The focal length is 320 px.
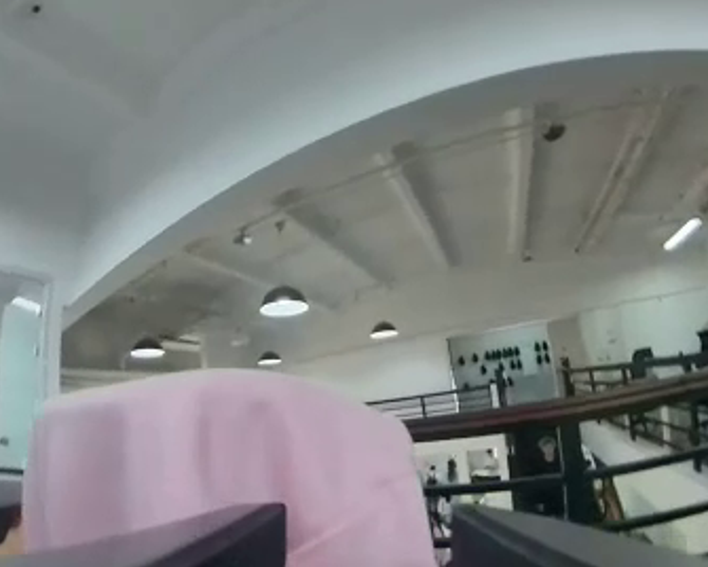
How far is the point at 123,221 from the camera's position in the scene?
7.320 ft

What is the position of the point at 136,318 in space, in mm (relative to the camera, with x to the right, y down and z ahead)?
(-4553, 570, 5959)

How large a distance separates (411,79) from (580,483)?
1666 millimetres

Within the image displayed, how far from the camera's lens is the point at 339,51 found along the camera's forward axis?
162.6 cm

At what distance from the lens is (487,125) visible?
131.09 inches

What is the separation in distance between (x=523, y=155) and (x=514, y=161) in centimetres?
25.8

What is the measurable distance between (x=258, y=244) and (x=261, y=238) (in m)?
0.203

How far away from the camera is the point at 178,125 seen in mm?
2231

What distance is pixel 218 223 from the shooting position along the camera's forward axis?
6.122 feet

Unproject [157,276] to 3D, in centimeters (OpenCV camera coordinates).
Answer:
(-355.4, -24.2, 536.4)

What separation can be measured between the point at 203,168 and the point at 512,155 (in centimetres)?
363.8

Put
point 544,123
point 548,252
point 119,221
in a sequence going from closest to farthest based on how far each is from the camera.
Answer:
point 119,221 → point 544,123 → point 548,252

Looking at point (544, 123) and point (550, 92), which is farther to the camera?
point (544, 123)

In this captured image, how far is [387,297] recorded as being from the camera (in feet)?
23.222

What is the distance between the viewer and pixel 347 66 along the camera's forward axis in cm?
154.4

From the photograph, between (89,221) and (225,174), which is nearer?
(225,174)

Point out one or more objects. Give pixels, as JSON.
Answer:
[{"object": "garment", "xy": [220, 466]}]

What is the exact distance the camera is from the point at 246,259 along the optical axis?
5530 millimetres
